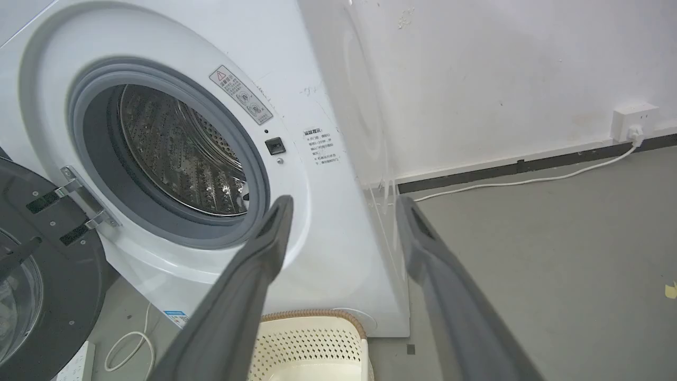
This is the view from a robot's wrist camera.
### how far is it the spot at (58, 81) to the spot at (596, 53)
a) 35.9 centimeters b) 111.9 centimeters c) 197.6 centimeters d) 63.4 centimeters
b

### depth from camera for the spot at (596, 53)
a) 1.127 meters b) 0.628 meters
b

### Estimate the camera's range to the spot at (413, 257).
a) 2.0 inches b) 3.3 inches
b

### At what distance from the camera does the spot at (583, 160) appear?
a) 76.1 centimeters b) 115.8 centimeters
a

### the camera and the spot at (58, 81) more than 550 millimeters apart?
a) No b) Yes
a

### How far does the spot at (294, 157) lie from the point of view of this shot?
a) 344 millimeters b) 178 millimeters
a

